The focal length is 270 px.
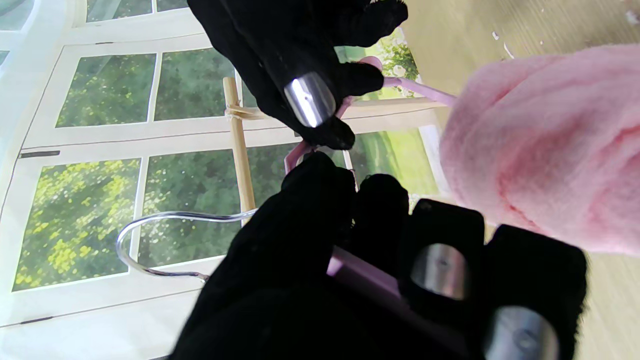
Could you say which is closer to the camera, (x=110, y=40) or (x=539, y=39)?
(x=539, y=39)

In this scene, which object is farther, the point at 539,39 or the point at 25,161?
the point at 25,161

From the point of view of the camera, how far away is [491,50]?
34.3 cm

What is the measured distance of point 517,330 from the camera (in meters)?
0.065

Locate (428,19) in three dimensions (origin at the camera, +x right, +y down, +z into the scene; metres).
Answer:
(0.175, -0.280, 0.470)

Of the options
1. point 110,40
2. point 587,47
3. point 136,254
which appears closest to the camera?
point 587,47

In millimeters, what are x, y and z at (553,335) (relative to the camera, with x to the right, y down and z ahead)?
(53, 36, 63)

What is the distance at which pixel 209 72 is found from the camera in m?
0.648

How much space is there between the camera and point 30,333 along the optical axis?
0.418 m

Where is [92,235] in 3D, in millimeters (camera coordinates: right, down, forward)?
(-415, 96, 476)

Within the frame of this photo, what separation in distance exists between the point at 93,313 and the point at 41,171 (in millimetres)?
284

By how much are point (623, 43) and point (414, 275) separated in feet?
0.916

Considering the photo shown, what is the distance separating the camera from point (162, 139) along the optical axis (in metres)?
0.567

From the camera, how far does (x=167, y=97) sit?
60.7cm

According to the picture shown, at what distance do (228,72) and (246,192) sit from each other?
1.495 ft

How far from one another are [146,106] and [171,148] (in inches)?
4.82

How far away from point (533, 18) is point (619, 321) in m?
0.305

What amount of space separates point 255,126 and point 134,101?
0.266 m

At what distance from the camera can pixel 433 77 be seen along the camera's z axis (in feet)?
1.598

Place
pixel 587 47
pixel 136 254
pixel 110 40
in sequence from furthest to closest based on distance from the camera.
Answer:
pixel 110 40 → pixel 136 254 → pixel 587 47

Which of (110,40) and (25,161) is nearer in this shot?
(25,161)

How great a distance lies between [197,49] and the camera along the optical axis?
667mm

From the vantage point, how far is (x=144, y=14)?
680 millimetres
